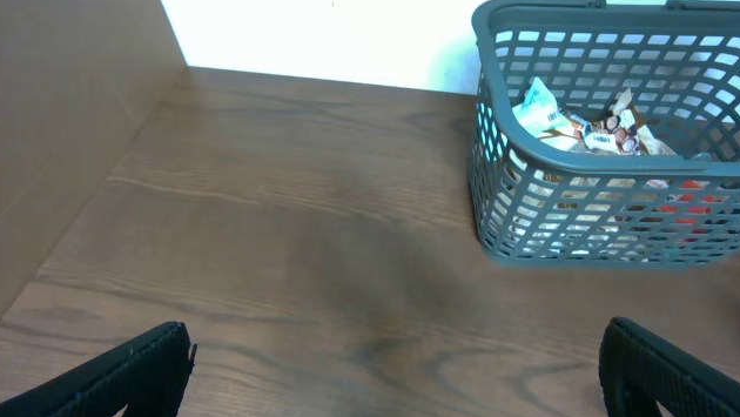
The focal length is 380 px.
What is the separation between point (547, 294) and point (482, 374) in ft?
0.518

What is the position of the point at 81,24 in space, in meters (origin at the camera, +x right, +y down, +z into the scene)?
(-0.448, -0.286, 0.589)

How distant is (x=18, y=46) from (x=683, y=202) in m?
0.832

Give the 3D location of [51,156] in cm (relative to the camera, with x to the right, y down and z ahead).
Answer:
(-47.4, -7.7, 56.3)

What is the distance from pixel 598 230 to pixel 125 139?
79.6 cm

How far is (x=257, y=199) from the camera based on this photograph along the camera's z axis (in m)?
0.647

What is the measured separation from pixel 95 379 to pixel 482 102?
20.03 inches

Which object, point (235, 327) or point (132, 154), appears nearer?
point (235, 327)

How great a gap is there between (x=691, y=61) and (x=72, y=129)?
0.934 metres

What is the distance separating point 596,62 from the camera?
0.550 metres

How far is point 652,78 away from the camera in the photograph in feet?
1.848

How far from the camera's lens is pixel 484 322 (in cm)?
52.6

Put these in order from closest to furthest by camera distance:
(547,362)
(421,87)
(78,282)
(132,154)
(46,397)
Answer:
1. (46,397)
2. (547,362)
3. (78,282)
4. (132,154)
5. (421,87)

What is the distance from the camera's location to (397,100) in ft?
2.634

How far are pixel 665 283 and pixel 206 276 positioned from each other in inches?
26.89

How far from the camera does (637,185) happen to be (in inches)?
15.25

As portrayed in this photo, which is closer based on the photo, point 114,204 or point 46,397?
point 46,397

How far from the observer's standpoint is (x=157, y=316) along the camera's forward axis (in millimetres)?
526

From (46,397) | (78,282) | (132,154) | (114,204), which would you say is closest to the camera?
(46,397)

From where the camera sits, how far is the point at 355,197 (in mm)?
650

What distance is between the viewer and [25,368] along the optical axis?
486mm

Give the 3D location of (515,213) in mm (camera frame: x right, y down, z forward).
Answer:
(170, 6, 447)
